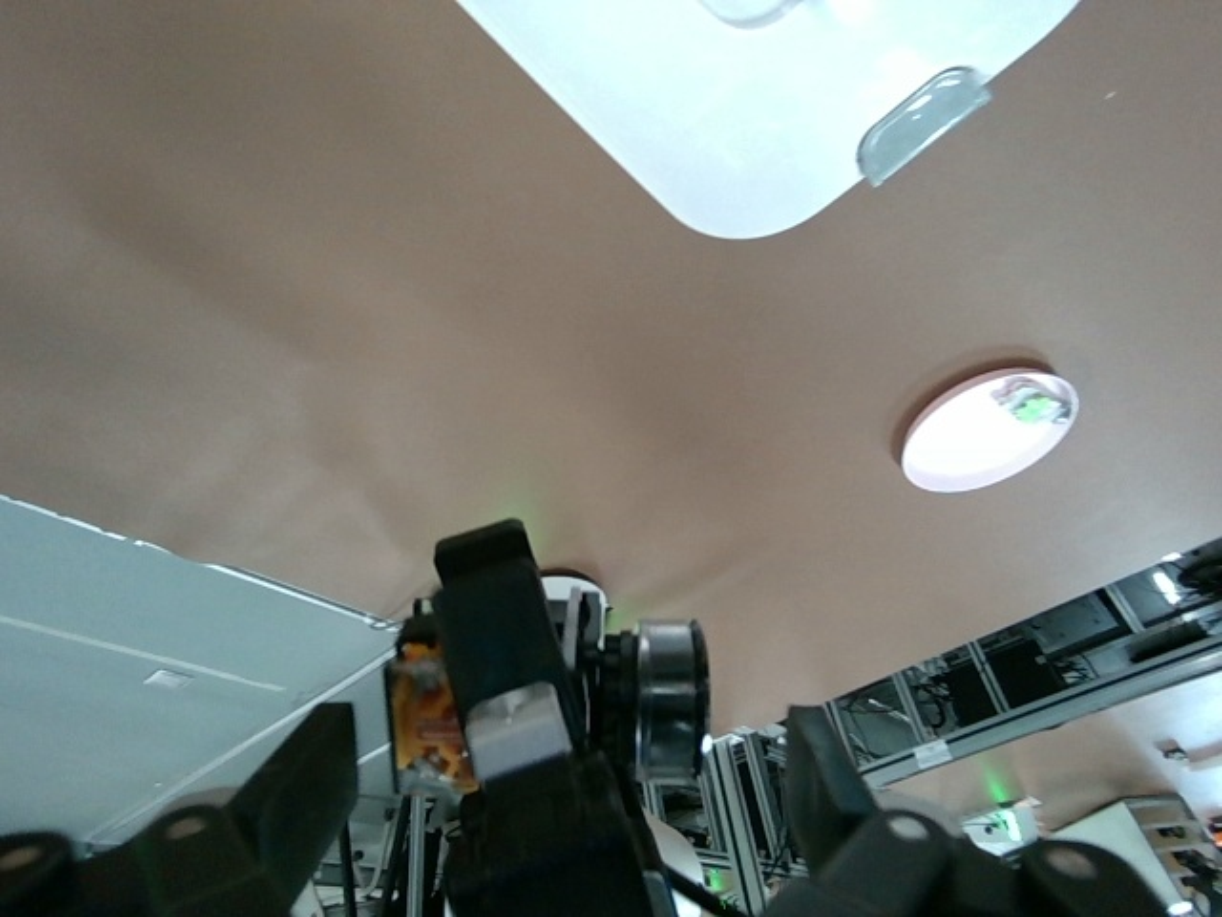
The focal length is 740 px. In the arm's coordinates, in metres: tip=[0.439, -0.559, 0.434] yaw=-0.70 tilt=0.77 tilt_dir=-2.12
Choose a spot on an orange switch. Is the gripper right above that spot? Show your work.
Orange switch: pixel (426, 719)
Where the gripper would land: (489, 43)
Error right in the picture: about -0.058 m
Error up in the picture: about -0.122 m
Picture right, in the arm's axes = (cos(yaw), sin(yaw)) = (cos(-0.70), sin(-0.70)) = (0.765, -0.644)
Picture up, in the arm's axes = (-sin(yaw), cos(yaw)) = (0.644, 0.765)
Move = error right * picture right + error up * picture up = -0.058 * (0.765, -0.644) + (-0.122) * (0.644, 0.765) = (-0.123, -0.056) m
New position = tip + move = (0.439, -0.559) + (-0.123, -0.056) = (0.316, -0.615) m
Length of the move = sqrt((-0.123)^2 + (-0.056)^2) = 0.135 m
Lined up (within 0.02 m)? 0.135 >= 0.02, so no
